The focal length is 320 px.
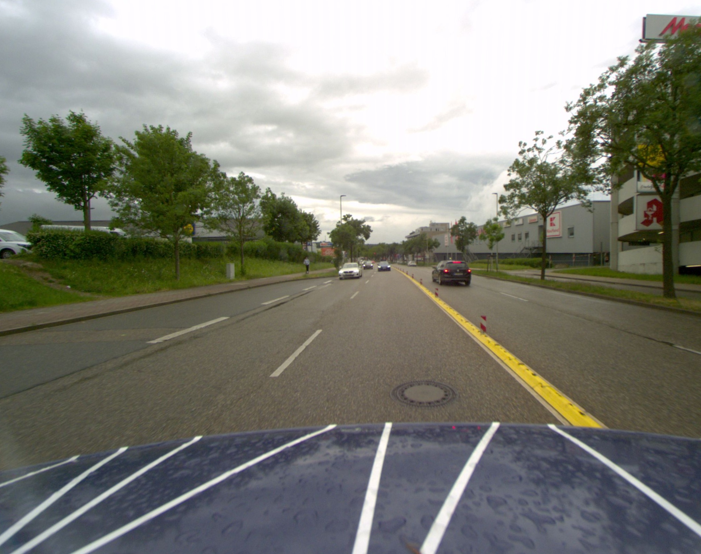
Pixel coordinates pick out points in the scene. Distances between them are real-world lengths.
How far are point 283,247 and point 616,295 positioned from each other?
38840 mm

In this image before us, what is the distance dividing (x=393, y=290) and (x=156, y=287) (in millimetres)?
12239

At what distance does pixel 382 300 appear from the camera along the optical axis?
43.1ft

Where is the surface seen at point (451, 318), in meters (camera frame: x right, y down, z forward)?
(2.79, 1.12, 8.31)

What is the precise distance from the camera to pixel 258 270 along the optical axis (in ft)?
117

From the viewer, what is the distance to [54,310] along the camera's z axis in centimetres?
1198

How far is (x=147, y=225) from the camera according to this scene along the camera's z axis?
19813mm

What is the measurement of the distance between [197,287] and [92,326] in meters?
10.5

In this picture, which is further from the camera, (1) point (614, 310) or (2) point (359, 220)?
(2) point (359, 220)

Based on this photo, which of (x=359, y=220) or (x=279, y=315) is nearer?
(x=279, y=315)

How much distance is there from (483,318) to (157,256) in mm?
22826

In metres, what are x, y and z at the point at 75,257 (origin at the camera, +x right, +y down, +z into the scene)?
(-13.75, -1.05, 18.08)

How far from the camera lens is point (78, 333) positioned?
8937 millimetres

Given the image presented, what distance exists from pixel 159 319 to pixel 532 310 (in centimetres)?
1160

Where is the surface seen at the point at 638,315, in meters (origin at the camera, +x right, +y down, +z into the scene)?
(8.57, 1.15, 8.44)

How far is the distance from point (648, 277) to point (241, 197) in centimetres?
2973

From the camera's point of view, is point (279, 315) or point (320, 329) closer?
point (320, 329)

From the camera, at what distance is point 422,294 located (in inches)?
571

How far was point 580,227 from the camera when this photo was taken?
1621 inches

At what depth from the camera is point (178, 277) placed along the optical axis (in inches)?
804

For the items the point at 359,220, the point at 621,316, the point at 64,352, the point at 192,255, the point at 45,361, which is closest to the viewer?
the point at 45,361

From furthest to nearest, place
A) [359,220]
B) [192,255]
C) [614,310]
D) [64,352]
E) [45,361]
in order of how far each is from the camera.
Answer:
[359,220], [192,255], [614,310], [64,352], [45,361]

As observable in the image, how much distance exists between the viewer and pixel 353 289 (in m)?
18.8
